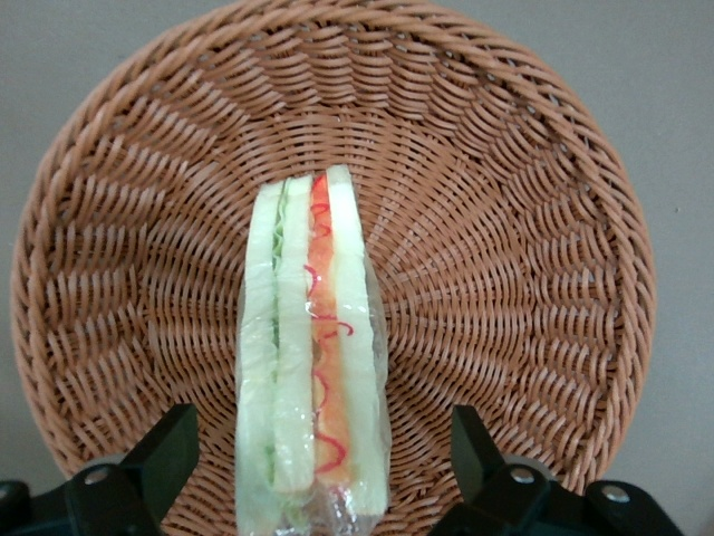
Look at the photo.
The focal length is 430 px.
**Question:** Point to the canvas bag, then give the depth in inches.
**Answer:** Not found.

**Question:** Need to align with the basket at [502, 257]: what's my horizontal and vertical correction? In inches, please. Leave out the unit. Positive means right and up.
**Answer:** [3.6, 1.9]

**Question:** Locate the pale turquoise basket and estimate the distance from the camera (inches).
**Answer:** Not found.

